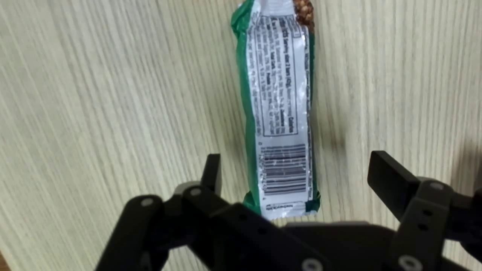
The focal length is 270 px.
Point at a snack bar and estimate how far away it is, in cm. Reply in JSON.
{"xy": [280, 86], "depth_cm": 14.3}
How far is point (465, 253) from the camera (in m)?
0.21
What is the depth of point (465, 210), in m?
0.11
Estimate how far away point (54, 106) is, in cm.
17.0
